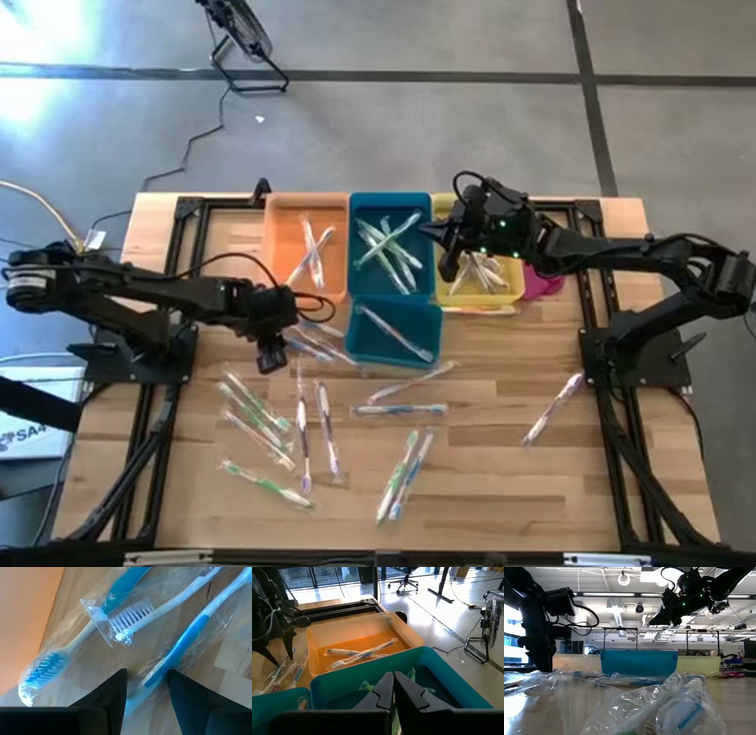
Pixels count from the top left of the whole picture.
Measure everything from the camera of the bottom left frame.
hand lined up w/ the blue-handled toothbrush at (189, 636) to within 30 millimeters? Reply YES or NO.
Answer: NO
